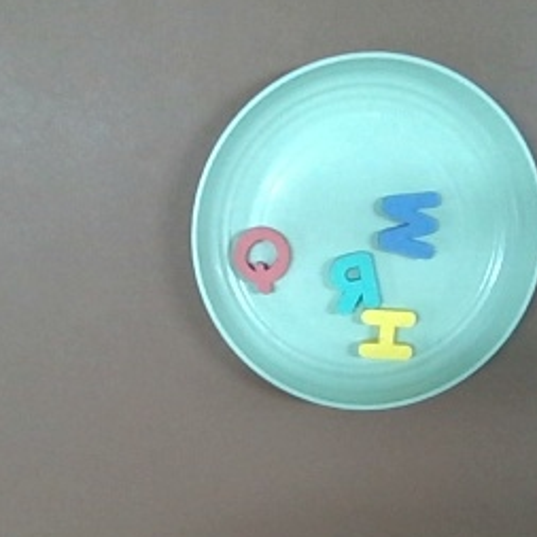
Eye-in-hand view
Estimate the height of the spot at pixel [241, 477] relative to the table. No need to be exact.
Approximately 0 centimetres.
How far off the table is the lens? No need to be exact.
Approximately 49 centimetres.
